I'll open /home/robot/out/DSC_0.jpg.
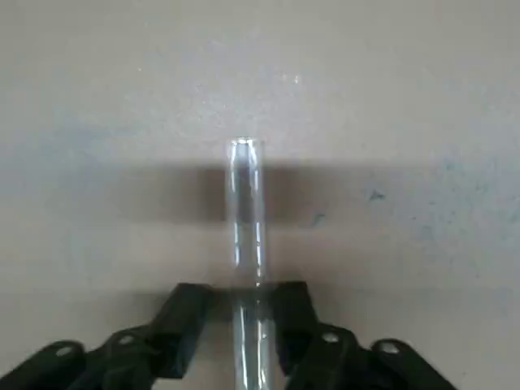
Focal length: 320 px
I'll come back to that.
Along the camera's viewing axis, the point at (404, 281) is 16.1 centimetres out.
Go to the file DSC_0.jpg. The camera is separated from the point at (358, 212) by 15.7 centimetres.
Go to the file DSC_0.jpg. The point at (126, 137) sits 15.0 centimetres from the camera.
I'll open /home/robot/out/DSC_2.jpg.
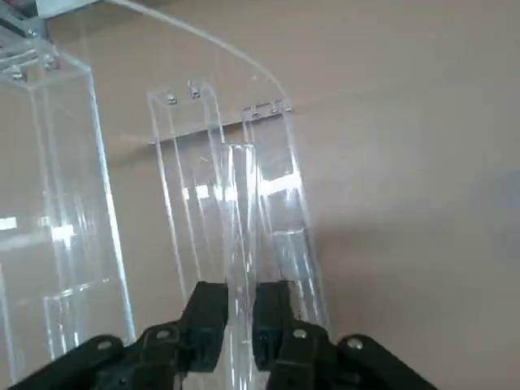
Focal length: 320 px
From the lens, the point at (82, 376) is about 8.3 centimetres away.
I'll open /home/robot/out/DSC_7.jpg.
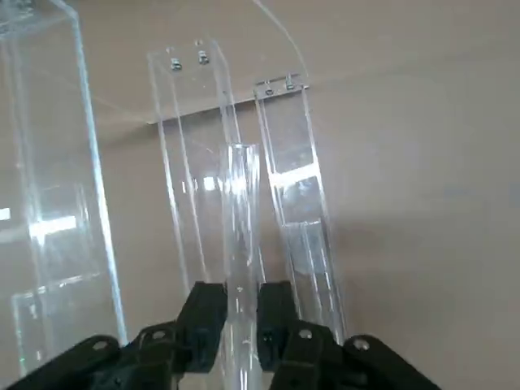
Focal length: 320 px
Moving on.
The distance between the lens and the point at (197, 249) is 29.8 centimetres.
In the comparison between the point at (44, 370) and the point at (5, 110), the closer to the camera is the point at (44, 370).
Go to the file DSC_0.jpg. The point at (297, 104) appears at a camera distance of 15.0 centimetres.
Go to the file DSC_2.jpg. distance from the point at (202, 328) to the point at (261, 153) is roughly 24.2 centimetres
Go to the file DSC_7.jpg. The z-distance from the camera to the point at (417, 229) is 27.4 centimetres.
